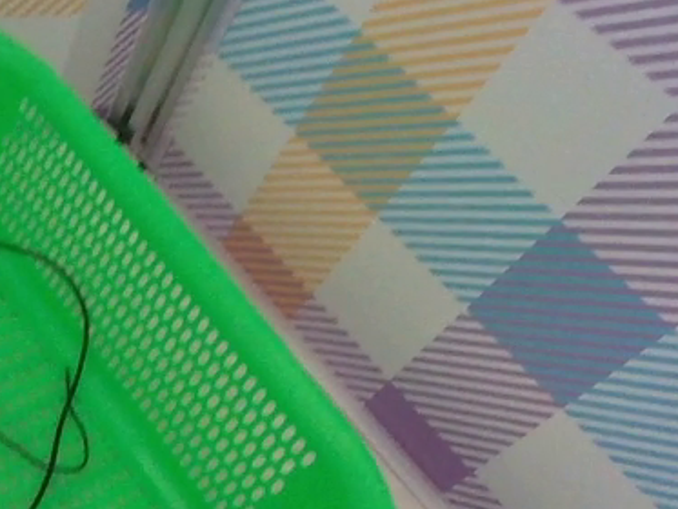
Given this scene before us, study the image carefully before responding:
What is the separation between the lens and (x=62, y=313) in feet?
1.230

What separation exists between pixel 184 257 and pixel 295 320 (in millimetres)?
237

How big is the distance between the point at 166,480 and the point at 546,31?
1.044 feet

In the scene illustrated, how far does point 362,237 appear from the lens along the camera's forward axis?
51.4 cm

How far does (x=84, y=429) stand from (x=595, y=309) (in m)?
0.300

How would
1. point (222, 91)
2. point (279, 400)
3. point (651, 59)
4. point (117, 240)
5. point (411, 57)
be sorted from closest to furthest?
point (279, 400) → point (117, 240) → point (651, 59) → point (411, 57) → point (222, 91)

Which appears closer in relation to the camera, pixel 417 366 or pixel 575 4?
pixel 575 4

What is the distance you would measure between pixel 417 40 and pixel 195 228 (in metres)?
0.230

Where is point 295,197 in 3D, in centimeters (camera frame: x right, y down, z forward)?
(-3.3, -4.2, 53.6)

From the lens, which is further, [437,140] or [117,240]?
[437,140]

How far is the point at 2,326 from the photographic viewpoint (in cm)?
36.0

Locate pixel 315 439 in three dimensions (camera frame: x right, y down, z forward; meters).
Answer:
(-0.011, 0.082, 0.316)

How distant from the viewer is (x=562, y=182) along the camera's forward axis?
431mm

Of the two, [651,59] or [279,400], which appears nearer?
[279,400]

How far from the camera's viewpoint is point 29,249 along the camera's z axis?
1.163ft

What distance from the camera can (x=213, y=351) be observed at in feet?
1.102

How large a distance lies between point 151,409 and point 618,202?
0.281 m

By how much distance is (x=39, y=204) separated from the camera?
0.378 metres

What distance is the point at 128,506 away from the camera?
33.6 centimetres

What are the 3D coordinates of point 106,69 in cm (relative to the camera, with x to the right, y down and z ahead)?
(-17.5, -13.9, 52.9)

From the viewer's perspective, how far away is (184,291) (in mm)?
340

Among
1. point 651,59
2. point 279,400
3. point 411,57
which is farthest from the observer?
point 411,57

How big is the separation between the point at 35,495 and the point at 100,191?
15.1cm
